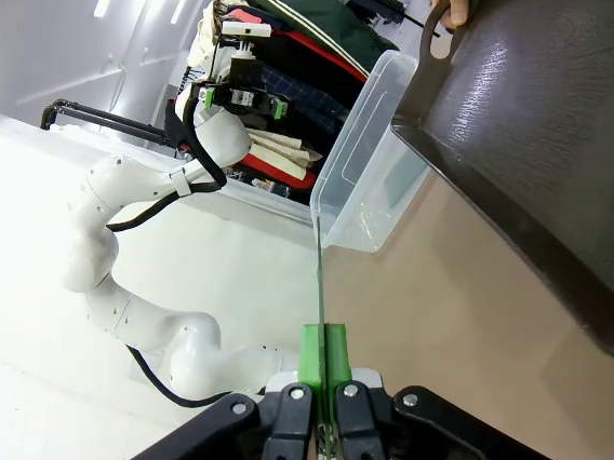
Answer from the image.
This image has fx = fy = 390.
Point <134, 269> — depth?
approx. 1.86 meters
What's the distance from my viewpoint to point <295, 83>?
approx. 1.60 meters
Not the pixel distance, the real one: how far is point <134, 269> from point <295, 83>?
approx. 1.20 meters
Point <196, 2> is how far from the camera?
approx. 4.91 meters
